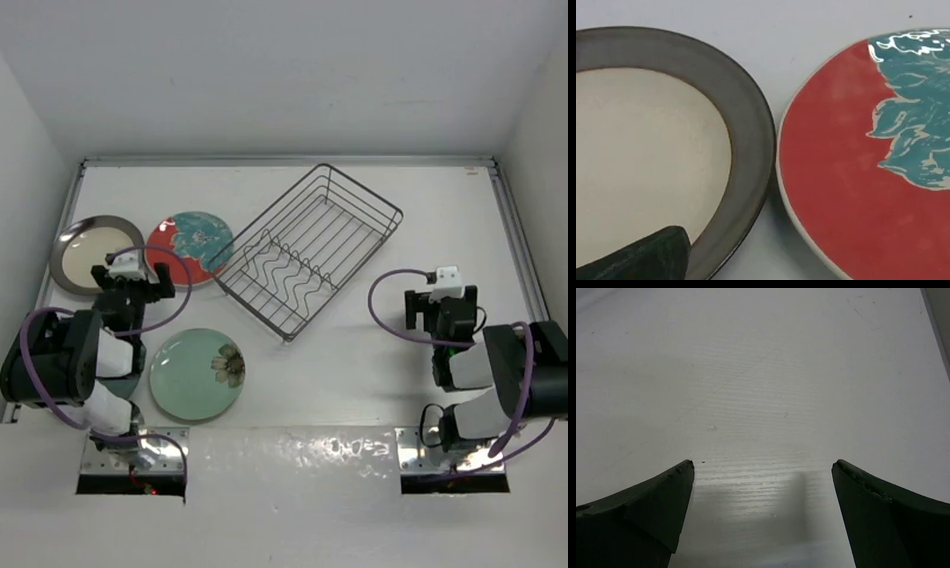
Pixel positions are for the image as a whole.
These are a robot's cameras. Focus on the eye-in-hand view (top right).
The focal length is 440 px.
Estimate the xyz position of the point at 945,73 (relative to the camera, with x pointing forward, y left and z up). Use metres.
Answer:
(0.291, -0.123, 0.046)

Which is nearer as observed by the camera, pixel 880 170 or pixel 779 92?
pixel 880 170

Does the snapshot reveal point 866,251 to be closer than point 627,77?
Yes

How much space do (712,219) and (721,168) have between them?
0.05 metres

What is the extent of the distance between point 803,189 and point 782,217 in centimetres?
2.8

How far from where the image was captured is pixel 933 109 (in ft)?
0.91

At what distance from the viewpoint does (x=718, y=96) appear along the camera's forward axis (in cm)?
30.0

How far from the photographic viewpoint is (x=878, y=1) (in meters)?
0.37

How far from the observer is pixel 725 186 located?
26.6 centimetres

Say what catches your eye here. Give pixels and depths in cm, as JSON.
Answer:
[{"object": "cream plate", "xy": [584, 182], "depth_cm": 28.7}]

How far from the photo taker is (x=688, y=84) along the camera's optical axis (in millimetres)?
316

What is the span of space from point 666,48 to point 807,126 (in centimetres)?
12.4

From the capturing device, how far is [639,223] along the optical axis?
0.26m

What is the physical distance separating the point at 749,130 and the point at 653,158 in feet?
0.22

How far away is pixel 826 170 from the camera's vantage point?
0.25m

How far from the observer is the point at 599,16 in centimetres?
39.7

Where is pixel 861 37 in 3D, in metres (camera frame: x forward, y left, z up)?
(0.343, -0.076, 0.079)
